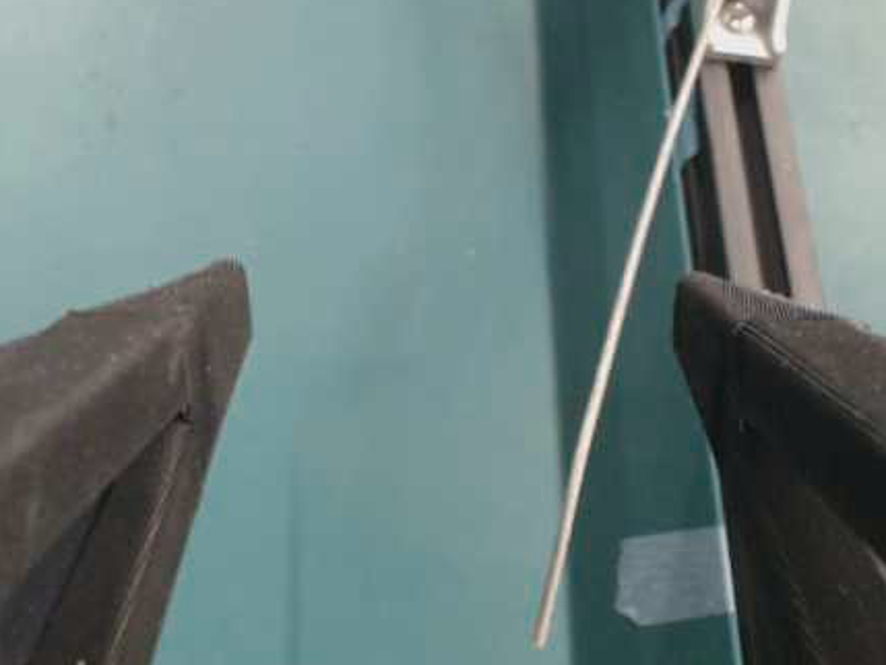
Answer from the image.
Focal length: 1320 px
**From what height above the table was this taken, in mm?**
247 mm.

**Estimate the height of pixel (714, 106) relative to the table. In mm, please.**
35 mm.

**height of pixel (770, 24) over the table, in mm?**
41 mm.

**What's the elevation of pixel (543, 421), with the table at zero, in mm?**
0 mm.

